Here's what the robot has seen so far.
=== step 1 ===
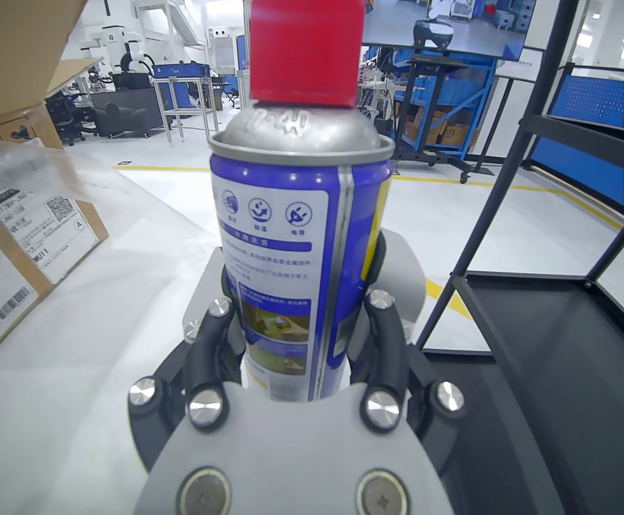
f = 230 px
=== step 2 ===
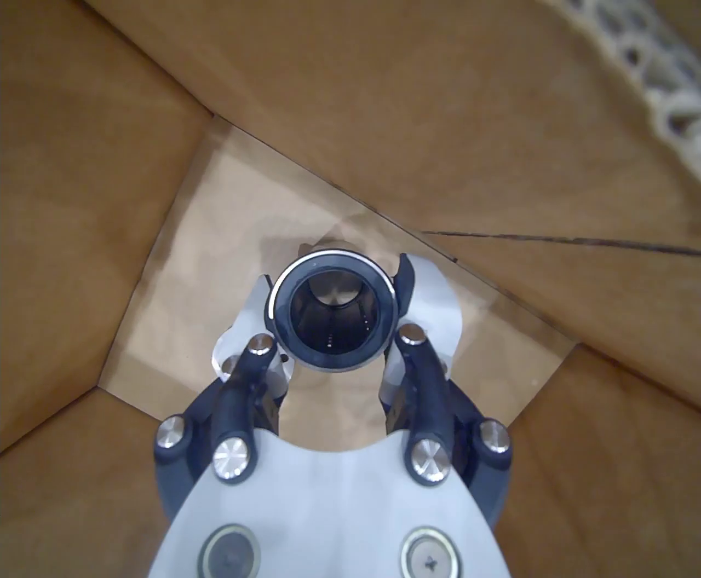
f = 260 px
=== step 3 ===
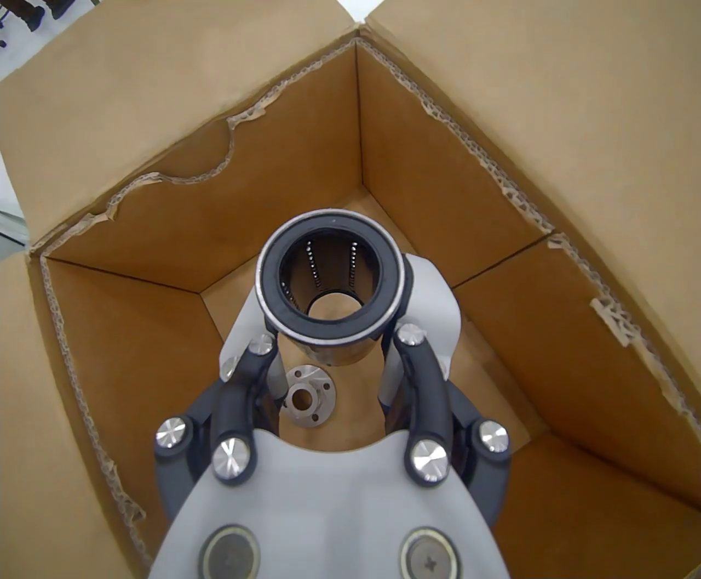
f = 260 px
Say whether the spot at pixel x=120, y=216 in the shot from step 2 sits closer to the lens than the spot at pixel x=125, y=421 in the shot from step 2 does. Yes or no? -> yes
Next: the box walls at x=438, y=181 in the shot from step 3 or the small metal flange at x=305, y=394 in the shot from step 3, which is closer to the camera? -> When the box walls at x=438, y=181 in the shot from step 3 and the small metal flange at x=305, y=394 in the shot from step 3 are compared by distance to the camera, the closer is the box walls.
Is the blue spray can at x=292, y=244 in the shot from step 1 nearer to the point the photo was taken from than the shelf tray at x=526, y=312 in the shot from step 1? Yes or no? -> yes
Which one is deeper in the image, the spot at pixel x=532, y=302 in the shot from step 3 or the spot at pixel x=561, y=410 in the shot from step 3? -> Of the spot at pixel x=561, y=410 in the shot from step 3 and the spot at pixel x=532, y=302 in the shot from step 3, the camera is farther from the spot at pixel x=561, y=410 in the shot from step 3.
